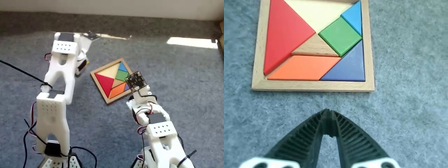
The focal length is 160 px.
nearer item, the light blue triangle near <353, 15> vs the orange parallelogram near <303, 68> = orange parallelogram
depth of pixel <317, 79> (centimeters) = 16.2
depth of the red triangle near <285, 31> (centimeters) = 16.8
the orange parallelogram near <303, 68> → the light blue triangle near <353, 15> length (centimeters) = 8.7
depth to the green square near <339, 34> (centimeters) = 17.7
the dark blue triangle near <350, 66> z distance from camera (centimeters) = 17.2
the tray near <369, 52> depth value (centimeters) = 18.0
